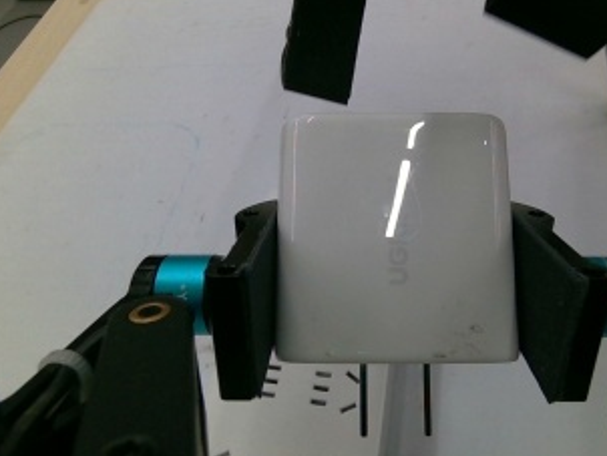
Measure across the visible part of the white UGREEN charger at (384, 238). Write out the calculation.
True size ≈ 4.1 cm
Opposite edges: (280, 238), (511, 238)
Apparent size = 511 - 280 = 231 px
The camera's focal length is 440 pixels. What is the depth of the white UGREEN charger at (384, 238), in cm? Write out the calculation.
Depth = focal length * true size / apparent size = 440 * 4.1 / 231 = 7.8 cm
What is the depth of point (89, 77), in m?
0.41
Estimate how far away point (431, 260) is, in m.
0.07
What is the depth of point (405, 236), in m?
0.08
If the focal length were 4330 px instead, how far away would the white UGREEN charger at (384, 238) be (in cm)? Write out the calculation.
Depth = focal length * true size / apparent size = 4330 * 4.1 / 231 = 76.9 cm
